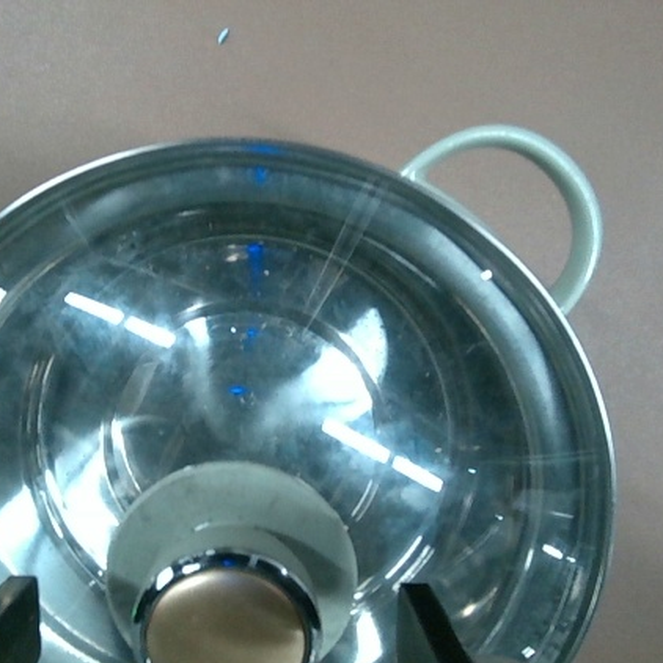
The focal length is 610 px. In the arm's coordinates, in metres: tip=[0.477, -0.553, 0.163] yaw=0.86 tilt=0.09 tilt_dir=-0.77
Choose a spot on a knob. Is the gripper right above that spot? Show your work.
Knob: at (230, 637)
Spot straight below the gripper: (219, 614)
Error right in the image ≈ 0.004 m
Error up in the image ≈ 0.010 m (as if seen from straight overhead; perspective puts the point's pixel below the landing spot)
Image right, in the arm's axes = (cos(yaw), sin(yaw)) = (cos(0.86), sin(0.86)) = (0.652, 0.758)
Image up, in the arm's axes = (-sin(yaw), cos(yaw)) = (-0.758, 0.652)
Move = error right × image right + error up × image up = 0.004 × (0.652, 0.758) + 0.010 × (-0.758, 0.652) = (-0.005, 0.010) m
Target = tip + move = (0.477, -0.553) + (-0.005, 0.010) = (0.472, -0.543) m
Length of the move = √((-0.005)² + 0.010²) = 0.011 m
Lined up (within 0.02 m)? 0.011 < 0.02, so yes
